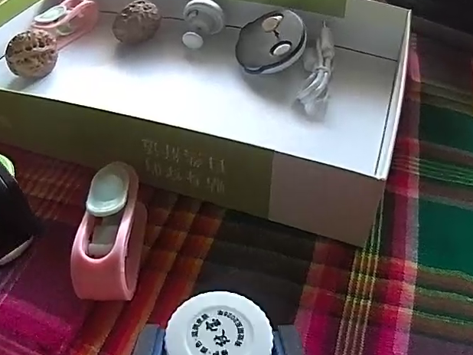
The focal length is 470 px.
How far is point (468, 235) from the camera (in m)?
0.173
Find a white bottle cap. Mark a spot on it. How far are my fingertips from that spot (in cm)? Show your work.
Where the fingertips would meet: pixel (217, 351), depth ≈ 12.9 cm
White bottle cap: pixel (218, 337), depth ≈ 11.3 cm
Ahead = object depth − fingertip depth = 11.3 − 12.9 = -1.6 cm
Right of the fingertips ≈ 0.0 cm
Down from the fingertips ≈ -0.8 cm
Straight-line distance = √(ahead² + right² + down²) = √((-1.6)² + 0.0² + (-0.8)²) = 1.8 cm
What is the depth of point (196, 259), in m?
0.170
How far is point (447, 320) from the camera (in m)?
0.149
